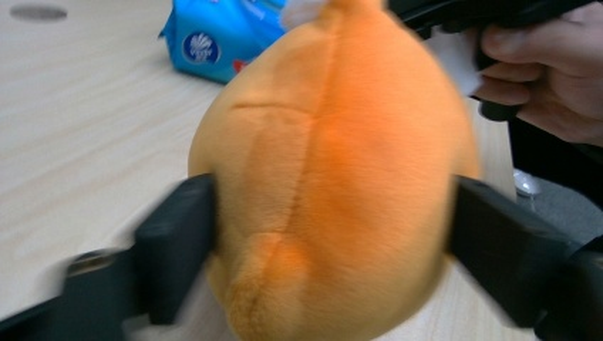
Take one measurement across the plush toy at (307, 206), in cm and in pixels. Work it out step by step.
Real size ≈ 8.8 cm
Opposite edges: (211, 281), (456, 91)
Size in the image = √((456 − 211)² + (281 − 91)²) = 310 px
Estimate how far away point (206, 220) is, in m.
0.08
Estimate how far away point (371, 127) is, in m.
0.07
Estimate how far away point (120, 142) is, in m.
0.21
